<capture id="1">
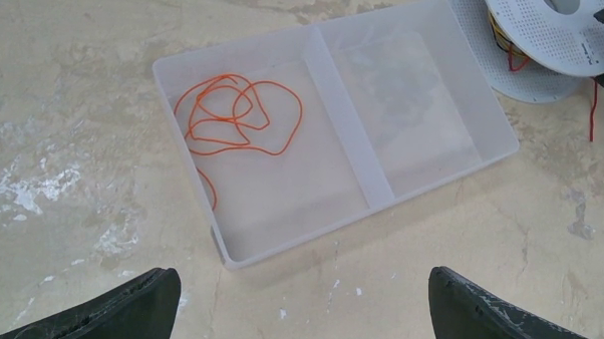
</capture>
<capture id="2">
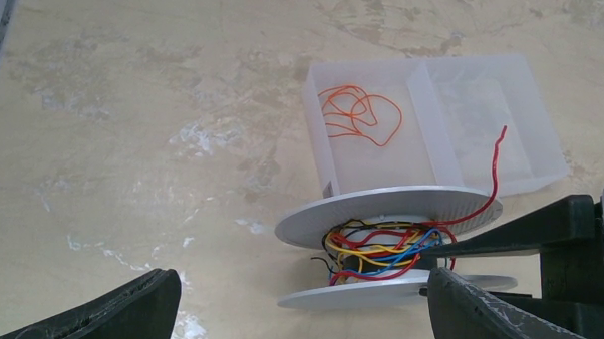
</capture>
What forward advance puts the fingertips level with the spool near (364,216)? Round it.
5 in.
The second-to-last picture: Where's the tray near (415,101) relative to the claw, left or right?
Right.
